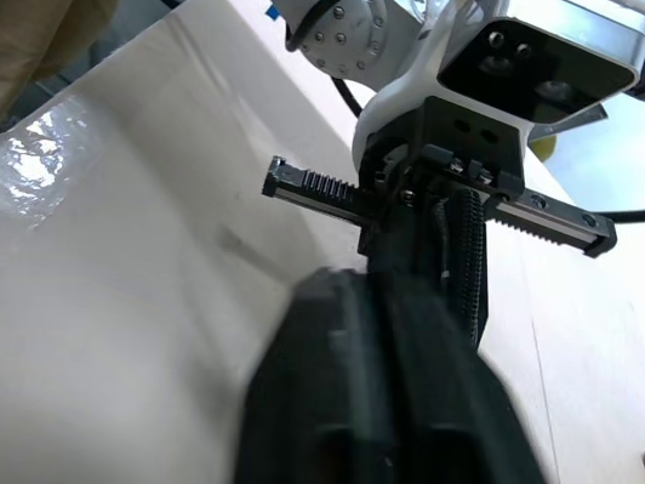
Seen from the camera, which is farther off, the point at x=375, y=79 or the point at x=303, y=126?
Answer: point at x=303, y=126
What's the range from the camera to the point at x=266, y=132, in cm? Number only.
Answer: 28.3
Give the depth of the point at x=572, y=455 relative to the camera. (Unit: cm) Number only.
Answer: 39.0
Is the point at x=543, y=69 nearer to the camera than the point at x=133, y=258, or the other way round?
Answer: point at x=543, y=69
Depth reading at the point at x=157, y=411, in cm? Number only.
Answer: 16.2
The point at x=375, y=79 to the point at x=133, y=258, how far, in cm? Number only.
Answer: 14.3
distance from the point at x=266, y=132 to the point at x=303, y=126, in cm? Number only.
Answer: 4.0
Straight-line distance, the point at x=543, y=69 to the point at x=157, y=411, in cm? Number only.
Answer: 15.8
